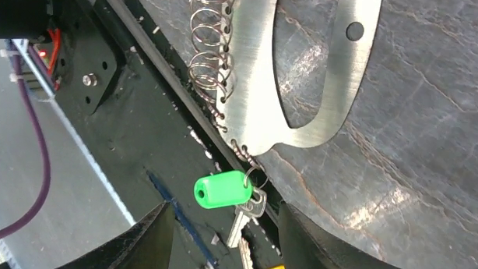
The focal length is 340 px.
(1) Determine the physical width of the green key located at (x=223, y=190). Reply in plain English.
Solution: 2.2 cm wide.
